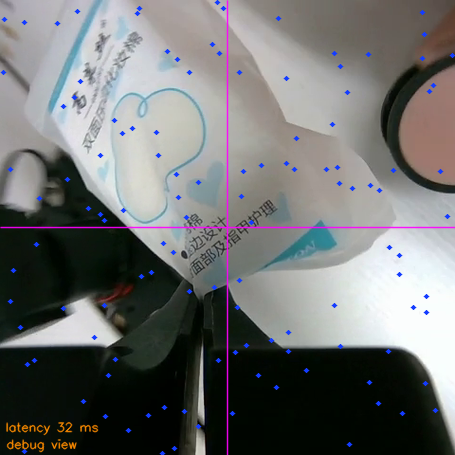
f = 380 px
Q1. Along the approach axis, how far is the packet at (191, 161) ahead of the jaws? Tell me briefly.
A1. Something like 0.3 inches.

